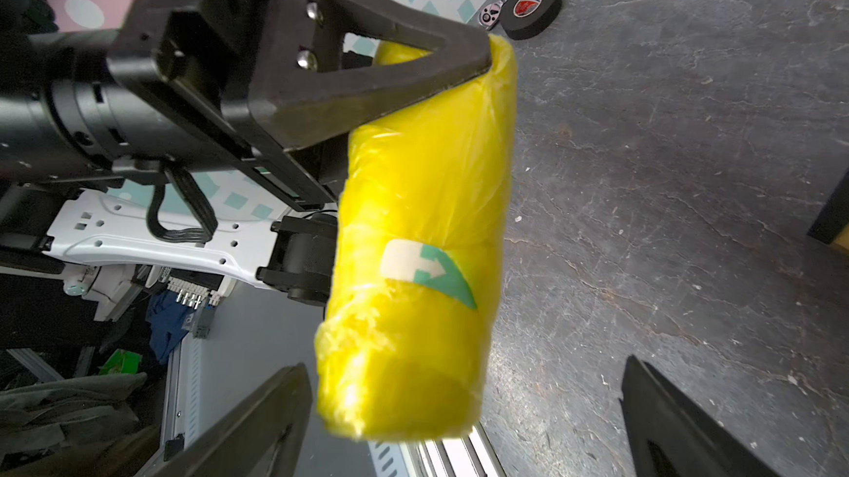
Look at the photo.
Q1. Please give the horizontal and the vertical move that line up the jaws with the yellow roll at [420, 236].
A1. left by 1.3 cm and up by 3.5 cm

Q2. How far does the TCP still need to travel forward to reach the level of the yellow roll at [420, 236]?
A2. roughly 2.4 cm

